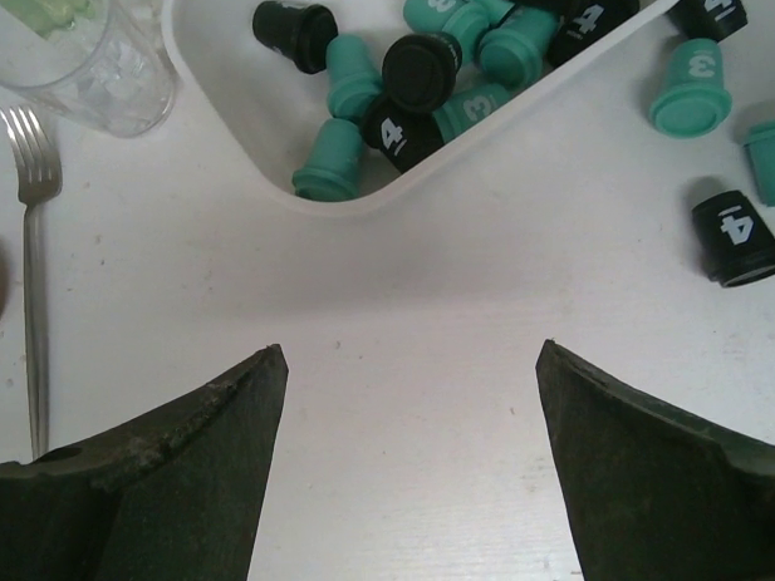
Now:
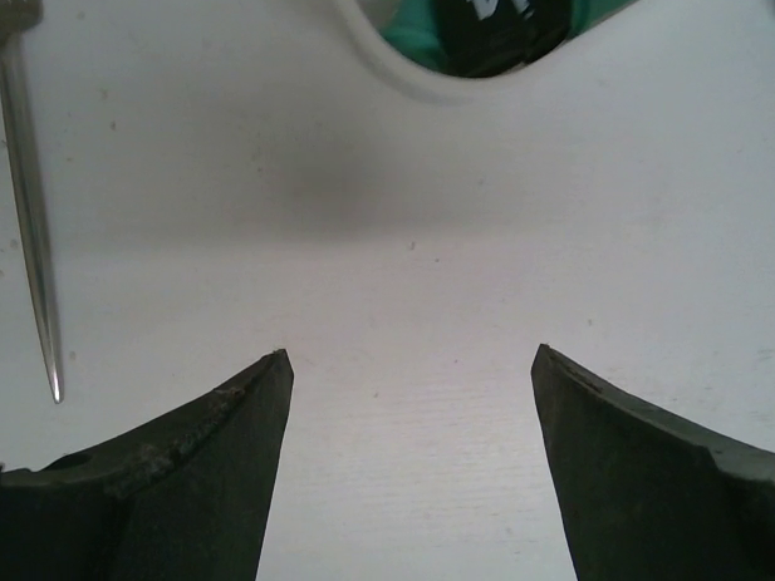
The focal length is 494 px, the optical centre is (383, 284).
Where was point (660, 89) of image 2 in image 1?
[549, 193]
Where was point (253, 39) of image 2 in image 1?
[206, 189]
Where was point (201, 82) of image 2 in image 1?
[168, 223]
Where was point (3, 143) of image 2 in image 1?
[22, 281]
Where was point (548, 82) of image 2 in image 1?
[446, 197]
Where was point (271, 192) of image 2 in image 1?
[219, 305]
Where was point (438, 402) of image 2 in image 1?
[370, 491]
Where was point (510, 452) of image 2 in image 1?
[446, 545]
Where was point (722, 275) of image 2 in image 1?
[642, 355]
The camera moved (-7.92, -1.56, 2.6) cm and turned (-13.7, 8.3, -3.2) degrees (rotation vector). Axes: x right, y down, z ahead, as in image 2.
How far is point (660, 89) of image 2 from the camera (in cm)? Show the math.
In image 1: (549, 193)
Lens distortion: small
Corrected for the turn = (549, 193) rotated by (13.7, -8.3, 3.2) degrees = (490, 77)
Disparity in x = 490 − 660 = -170 px
Pixels from centre = 490 − 383 = 107 px
Depth = (focal length × move right − pixels from centre × move ahead) / disparity = (494 × (-7.92) − 107 × 2.6) / (-170) = (-3912.48 − 278.2) / (-170) = -4190.68 / (-170) = 24.7 cm
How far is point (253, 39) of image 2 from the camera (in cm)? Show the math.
In image 1: (206, 189)
Lens distortion: small
Corrected for the turn = (206, 189) rotated by (13.7, -8.3, 3.2) degrees = (110, 32)
Disparity in x = 110 − 253 = -143 px
Pixels from centre = 110 − 383 = -273 px
Depth = (focal length × move right − pixels from centre × move ahead) / disparity = (494 × (-7.92) − (-273) × 2.6) / (-143) = (-3912.48 − (-709.8)) / (-143) = -3202.68 / (-143) = 22.4 cm
